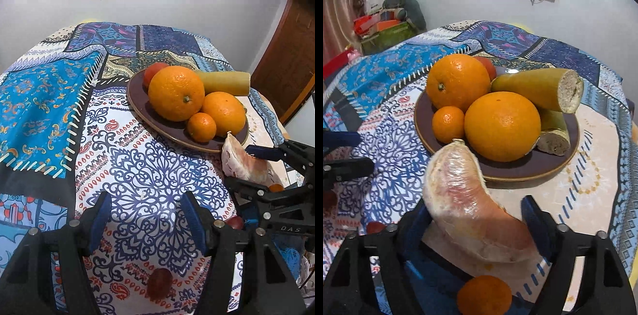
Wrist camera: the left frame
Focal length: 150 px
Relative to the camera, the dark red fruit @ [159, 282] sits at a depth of 83 millimetres.
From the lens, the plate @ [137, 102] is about 176 millimetres away.
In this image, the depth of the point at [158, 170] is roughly 150 millimetres.
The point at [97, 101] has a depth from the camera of 176 millimetres.
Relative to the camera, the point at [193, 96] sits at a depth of 147 millimetres.
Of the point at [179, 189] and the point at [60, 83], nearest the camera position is the point at [179, 189].
